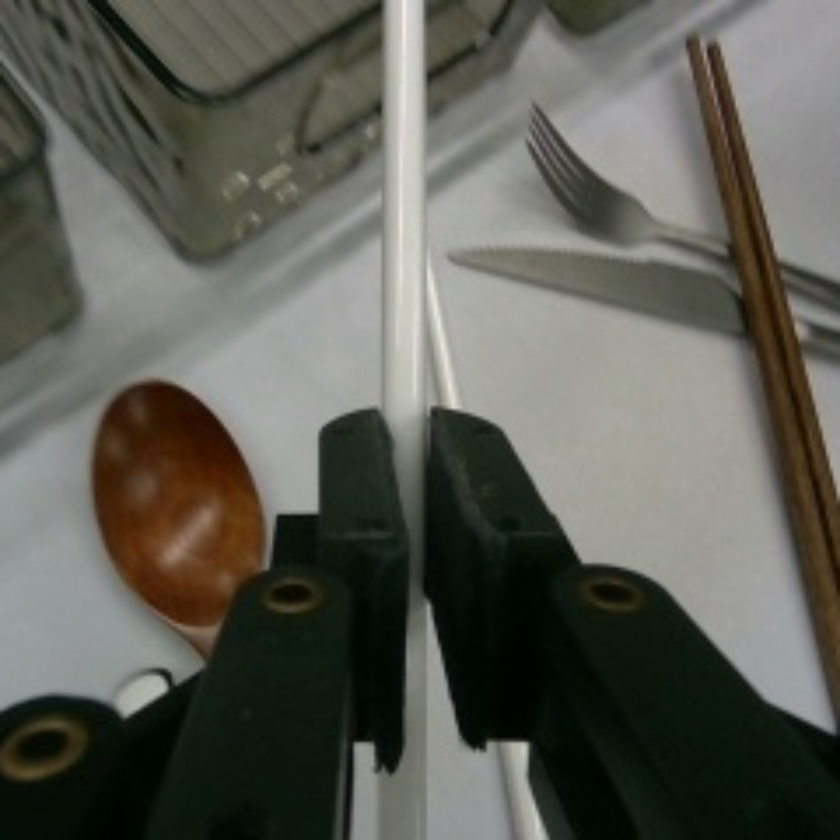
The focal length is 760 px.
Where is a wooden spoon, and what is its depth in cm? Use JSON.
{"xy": [176, 495], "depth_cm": 19.8}
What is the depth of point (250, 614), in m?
0.07
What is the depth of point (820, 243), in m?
0.28
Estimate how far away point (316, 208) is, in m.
0.25
